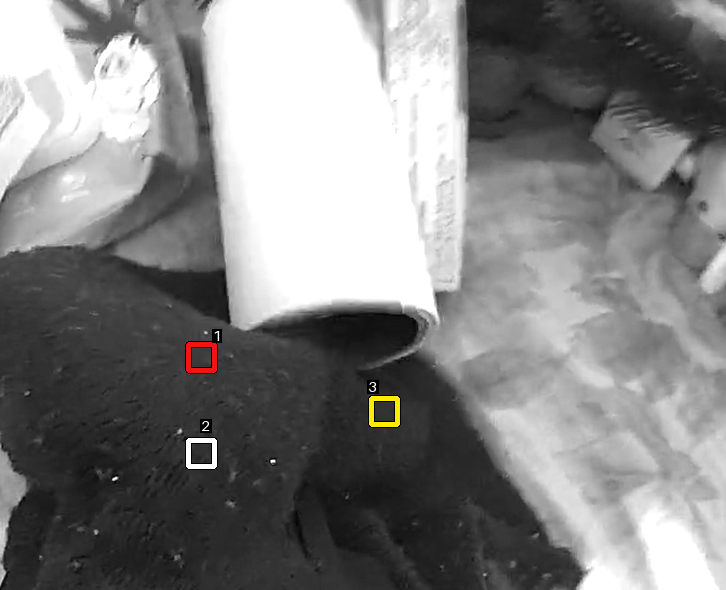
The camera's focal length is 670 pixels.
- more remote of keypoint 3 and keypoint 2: Keypoint 3
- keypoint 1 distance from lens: 3.9 inches
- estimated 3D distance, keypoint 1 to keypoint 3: 2.2 inches
